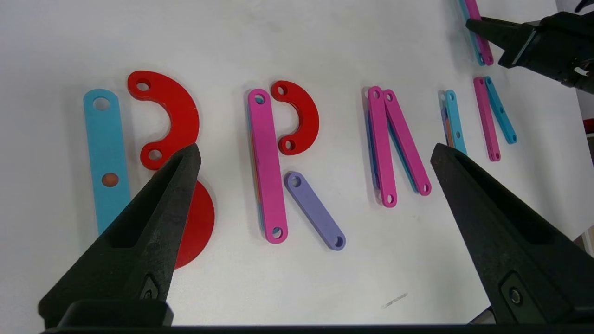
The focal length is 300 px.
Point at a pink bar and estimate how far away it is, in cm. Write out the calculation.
Position in the image: (267, 163)
Opposite edges: (257, 89), (276, 243)
Span in pixels = √((276 - 257)² + (243 - 89)²) = 155 px
Actual span ≈ 13.0 cm
Distance from the camera = focal length · actual span / span in pixels = 300 · 13.0 / 155 = 25.2 cm
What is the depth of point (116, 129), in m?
0.199
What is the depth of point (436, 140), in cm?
38.3
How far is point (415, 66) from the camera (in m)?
0.380
